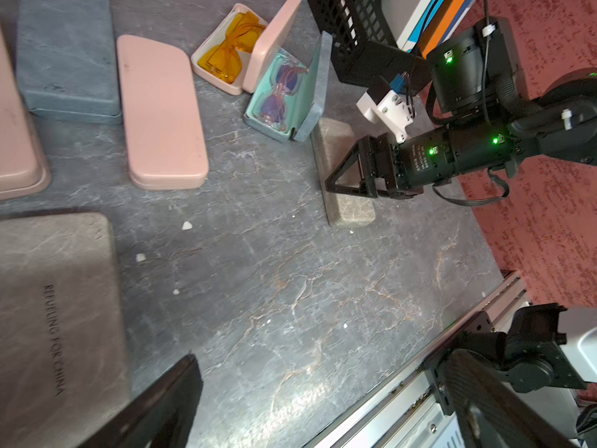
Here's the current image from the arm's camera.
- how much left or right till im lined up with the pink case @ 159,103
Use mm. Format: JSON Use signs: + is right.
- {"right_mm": -171}
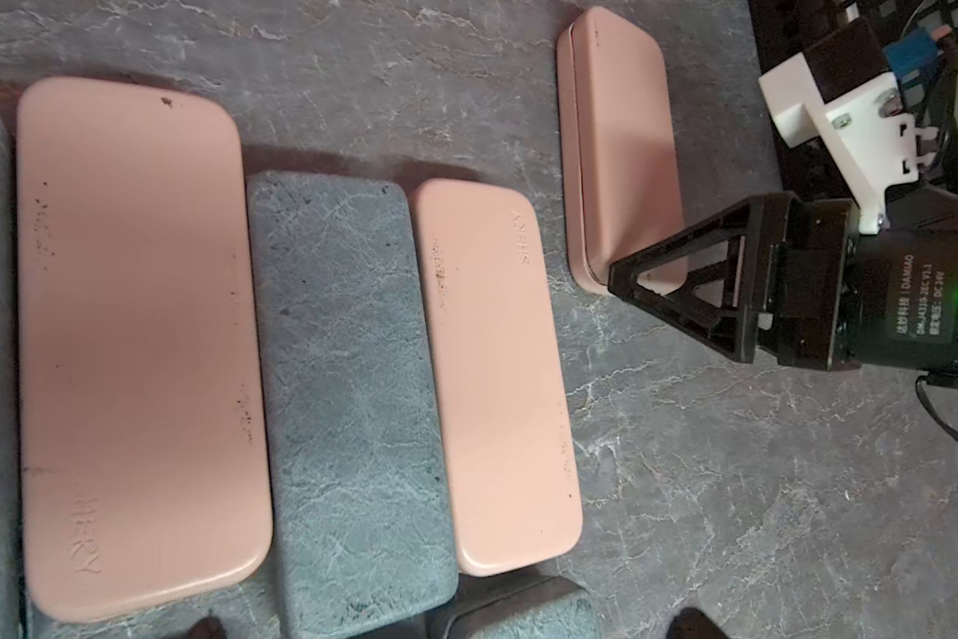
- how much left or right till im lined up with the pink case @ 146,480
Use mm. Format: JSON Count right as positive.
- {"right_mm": -94}
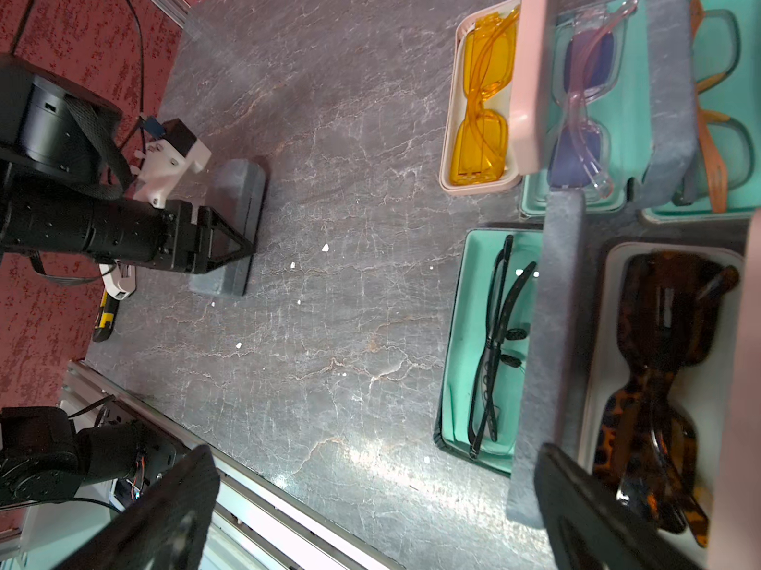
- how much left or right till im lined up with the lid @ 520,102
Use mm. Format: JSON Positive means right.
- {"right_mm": 85}
